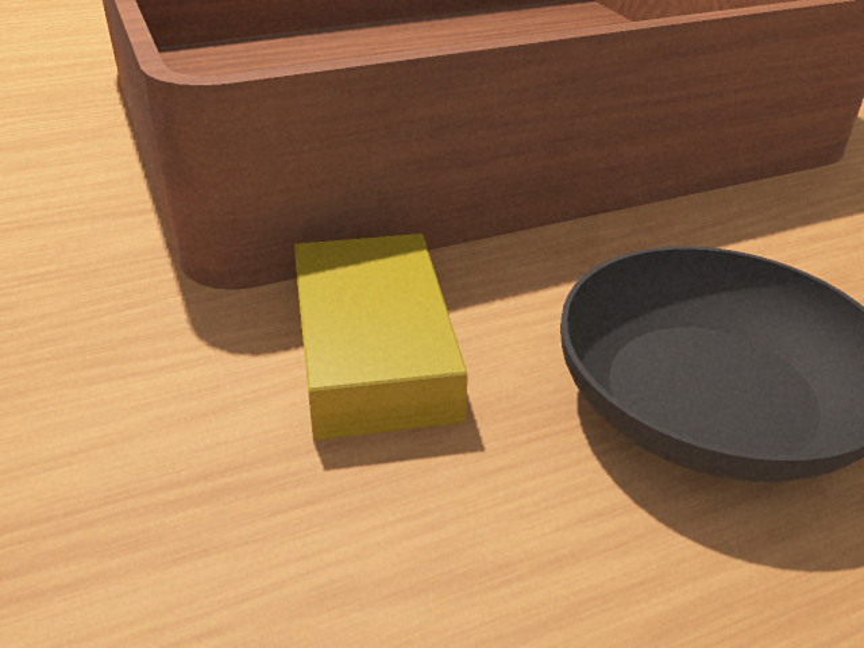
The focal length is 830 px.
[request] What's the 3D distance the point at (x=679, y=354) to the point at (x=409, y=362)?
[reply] 112 millimetres
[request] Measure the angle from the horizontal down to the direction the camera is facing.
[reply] 38 deg
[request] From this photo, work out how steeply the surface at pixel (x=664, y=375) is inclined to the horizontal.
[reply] 0 deg
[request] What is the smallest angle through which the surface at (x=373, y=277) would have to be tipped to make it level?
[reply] 0 deg
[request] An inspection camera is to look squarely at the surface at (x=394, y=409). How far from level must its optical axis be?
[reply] 0 deg
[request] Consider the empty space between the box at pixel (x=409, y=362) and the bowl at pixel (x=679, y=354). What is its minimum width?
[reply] 35 millimetres
